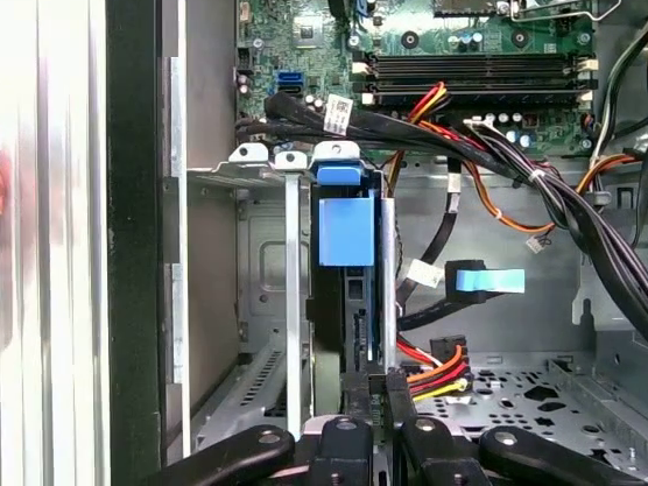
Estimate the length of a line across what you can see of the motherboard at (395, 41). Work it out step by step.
True size ≈ 24.0 cm
Edges: (239, 41), (592, 41)
Size in pixels = 592 - 239 = 353 px
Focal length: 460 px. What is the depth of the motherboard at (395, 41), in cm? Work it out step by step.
Distance from the camera = focal length × true size / size in pixels = 460 × 24.0 / 353 = 31.3 cm
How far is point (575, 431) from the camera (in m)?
0.233
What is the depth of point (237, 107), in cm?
31.7
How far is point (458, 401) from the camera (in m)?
0.275
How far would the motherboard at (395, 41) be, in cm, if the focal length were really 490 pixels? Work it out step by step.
Distance from the camera = focal length × true size / size in pixels = 490 × 24.0 / 353 = 33.3 cm
